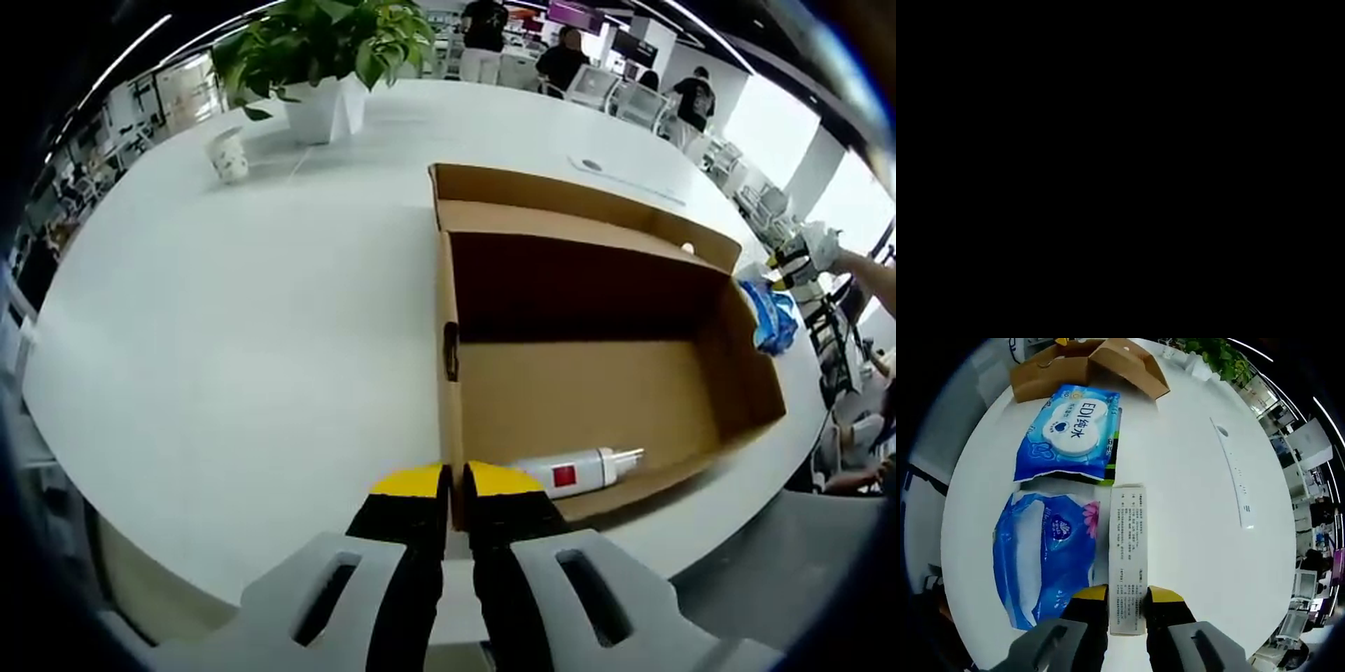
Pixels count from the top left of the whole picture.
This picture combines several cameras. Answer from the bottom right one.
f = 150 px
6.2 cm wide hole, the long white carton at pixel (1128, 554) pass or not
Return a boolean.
true
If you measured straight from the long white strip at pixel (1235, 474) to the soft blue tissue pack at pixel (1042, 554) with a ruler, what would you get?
The distance from the long white strip at pixel (1235, 474) to the soft blue tissue pack at pixel (1042, 554) is 35.1 cm.
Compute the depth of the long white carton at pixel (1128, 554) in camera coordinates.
The camera sees the long white carton at pixel (1128, 554) at a depth of 10.2 cm.
